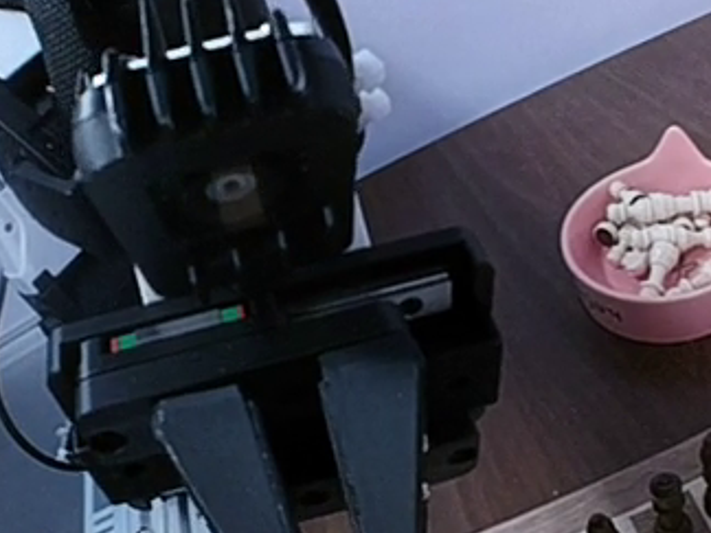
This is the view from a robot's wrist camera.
real distance the spot at <198, 525> to the spot at <128, 84>: 0.413 meters.
point-to-point distance the spot at <25, 123>–the spot at <249, 391>: 0.152 meters.
depth to the spot at <213, 316>: 0.154 meters.
depth reading for the spot at <249, 391>: 0.146 meters.
distance from camera to the spot at <461, 194>: 0.587 meters.
range to the spot at <25, 123>: 0.239 meters.
